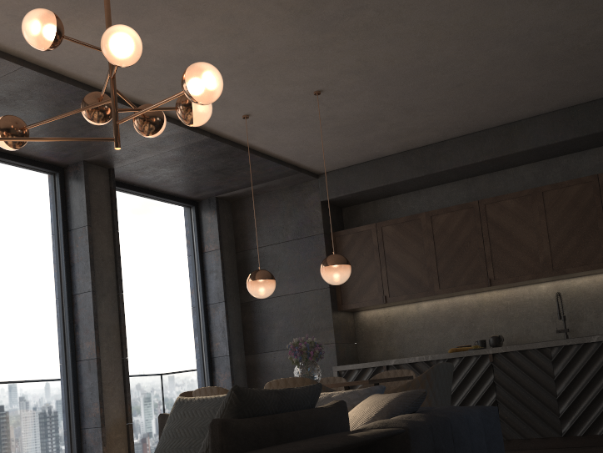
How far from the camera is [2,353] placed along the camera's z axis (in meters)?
6.01

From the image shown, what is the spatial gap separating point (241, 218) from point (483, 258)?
2.91 meters

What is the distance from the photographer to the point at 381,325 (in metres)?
8.03

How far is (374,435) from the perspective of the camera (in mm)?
2423

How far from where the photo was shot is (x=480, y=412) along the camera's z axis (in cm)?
335

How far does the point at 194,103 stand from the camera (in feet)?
11.4

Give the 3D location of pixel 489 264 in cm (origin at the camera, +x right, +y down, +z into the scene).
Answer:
(183, 36, 713)

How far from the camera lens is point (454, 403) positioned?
6892 millimetres

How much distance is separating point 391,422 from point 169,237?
566 cm

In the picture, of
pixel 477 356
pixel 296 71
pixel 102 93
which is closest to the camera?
pixel 102 93

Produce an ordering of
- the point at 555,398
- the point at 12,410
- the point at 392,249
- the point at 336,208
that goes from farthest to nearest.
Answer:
the point at 336,208
the point at 392,249
the point at 555,398
the point at 12,410

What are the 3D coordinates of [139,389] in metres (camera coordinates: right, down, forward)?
(-1.61, 1.61, 7.21)

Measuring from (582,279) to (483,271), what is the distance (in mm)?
937

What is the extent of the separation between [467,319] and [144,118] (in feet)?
14.5

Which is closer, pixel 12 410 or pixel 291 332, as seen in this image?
pixel 12 410

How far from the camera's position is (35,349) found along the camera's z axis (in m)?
6.29

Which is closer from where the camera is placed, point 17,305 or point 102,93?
point 102,93

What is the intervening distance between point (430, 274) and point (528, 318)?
106 cm

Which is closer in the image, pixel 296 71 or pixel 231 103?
pixel 296 71

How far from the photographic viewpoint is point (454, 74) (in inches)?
231

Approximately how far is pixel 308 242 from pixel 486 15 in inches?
144

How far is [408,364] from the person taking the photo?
7.16 metres

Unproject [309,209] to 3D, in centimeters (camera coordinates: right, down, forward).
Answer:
(9, -18, 815)
